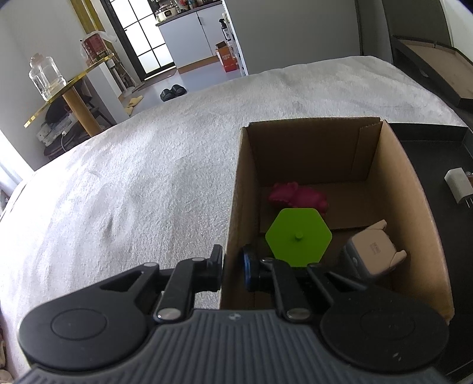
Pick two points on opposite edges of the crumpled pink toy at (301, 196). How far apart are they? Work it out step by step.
Actual size ≈ 5.6 cm
Edges: (269, 192), (326, 200)
Apparent size = √((326 − 269)² + (200 − 192)²) = 58 px
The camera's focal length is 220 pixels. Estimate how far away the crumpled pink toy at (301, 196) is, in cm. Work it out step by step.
Distance from the camera = focal length × actual size ÷ apparent size = 220 × 5.6 ÷ 58 = 21.2 cm
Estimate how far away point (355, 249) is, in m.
0.14
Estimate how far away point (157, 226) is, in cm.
28.3
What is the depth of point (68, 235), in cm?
34.5
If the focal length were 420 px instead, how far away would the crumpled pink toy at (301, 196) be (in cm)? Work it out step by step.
Distance from the camera = focal length × actual size ÷ apparent size = 420 × 5.6 ÷ 58 = 40.6 cm
